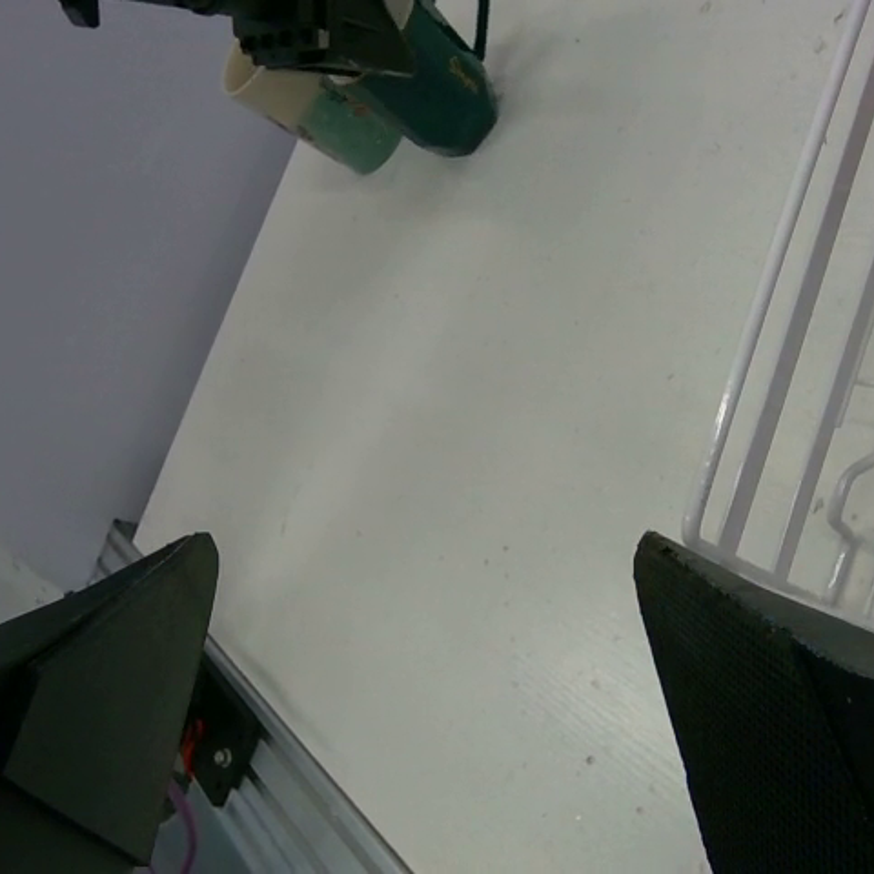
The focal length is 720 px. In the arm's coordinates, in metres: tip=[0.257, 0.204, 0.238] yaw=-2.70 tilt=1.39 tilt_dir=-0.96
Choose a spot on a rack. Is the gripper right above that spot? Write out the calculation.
Rack: pixel (843, 490)
Where the gripper would land: (802, 658)
Gap right in the picture: about 0.032 m
Gap up in the picture: about 0.066 m
Picture right, in the arm's axes = (cos(yaw), sin(yaw)) = (cos(-2.70), sin(-2.70)) = (-0.904, -0.427)
Picture up, in the arm's axes = (-sin(yaw), cos(yaw)) = (0.427, -0.904)
Move = gap right * picture right + gap up * picture up = 0.032 * (-0.904, -0.427) + 0.066 * (0.427, -0.904) = (-0.001, -0.073) m
Target = tip + move = (0.257, 0.204) + (-0.001, -0.073) = (0.256, 0.131) m
Distance to move = sqrt((-0.001)^2 + (-0.073)^2) = 0.073 m
Lined up (within 0.02 m)? 0.073 >= 0.02, so no
